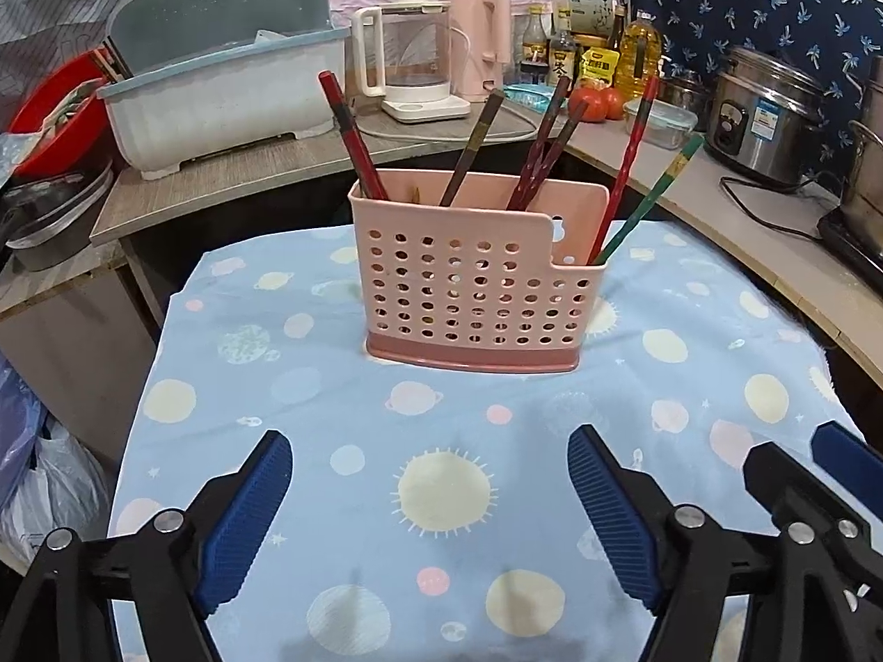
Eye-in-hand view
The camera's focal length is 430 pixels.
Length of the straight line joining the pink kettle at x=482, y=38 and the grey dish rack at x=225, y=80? 19.4 inches.
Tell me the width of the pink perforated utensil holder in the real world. 7.0 inches.
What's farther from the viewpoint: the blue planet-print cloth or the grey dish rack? The grey dish rack.
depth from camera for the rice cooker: 21.7 inches.
